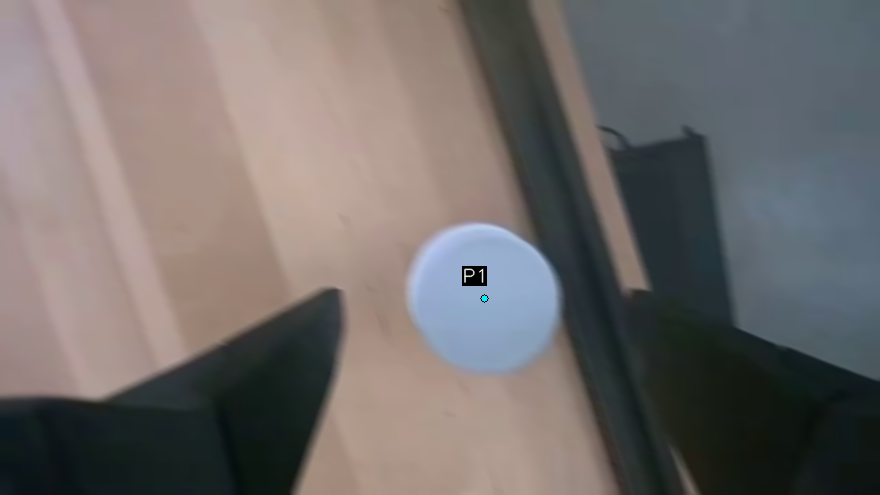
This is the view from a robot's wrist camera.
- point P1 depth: 10.7 cm.
